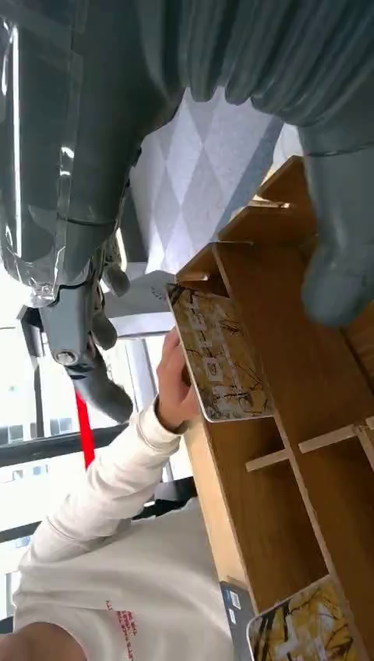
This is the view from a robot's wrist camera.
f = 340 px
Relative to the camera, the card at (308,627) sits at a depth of 0.094m.
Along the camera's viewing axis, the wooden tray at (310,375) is 0.140m out.
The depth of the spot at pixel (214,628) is 0.704m.
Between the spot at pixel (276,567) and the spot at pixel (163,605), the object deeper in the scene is the spot at pixel (163,605).
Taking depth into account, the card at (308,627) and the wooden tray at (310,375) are 0.082m apart.
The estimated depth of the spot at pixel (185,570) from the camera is 0.724m.
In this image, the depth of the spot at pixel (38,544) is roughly 0.735m.
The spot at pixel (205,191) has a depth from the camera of 2.161m.
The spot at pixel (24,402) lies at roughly 3.575m from the camera.
